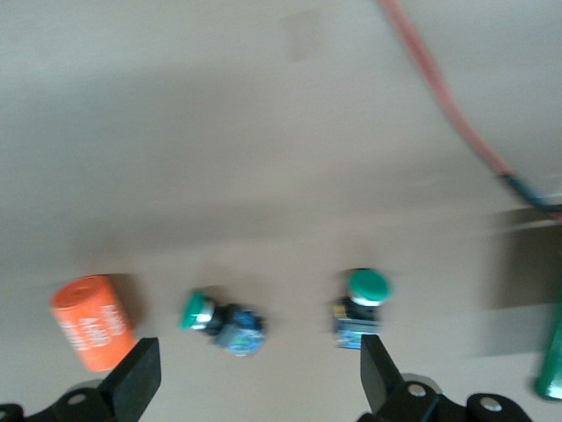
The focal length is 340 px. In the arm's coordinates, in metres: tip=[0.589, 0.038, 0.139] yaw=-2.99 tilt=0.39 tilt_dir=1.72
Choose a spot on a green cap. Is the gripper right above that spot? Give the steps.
Green cap: at (370, 286)
Spot straight below the gripper: (270, 208)
Offset right in the picture ≈ 0.088 m
Offset up in the picture ≈ -0.071 m
Picture right, in the arm's axes = (cos(yaw), sin(yaw)) = (cos(-2.99), sin(-2.99)) = (-0.989, -0.151)
Picture up, in the arm's axes = (-sin(yaw), cos(yaw)) = (0.151, -0.989)
Move = offset right * picture right + offset up * picture up = 0.088 * (-0.989, -0.151) + (-0.071) * (0.151, -0.989) = (-0.098, 0.057) m
Goal = tip + move = (0.589, 0.038) + (-0.098, 0.057) = (0.491, 0.095) m
Length of the move = sqrt((-0.098)^2 + 0.057^2) = 0.113 m
Lined up (within 0.02 m)? 0.113 >= 0.02, so no
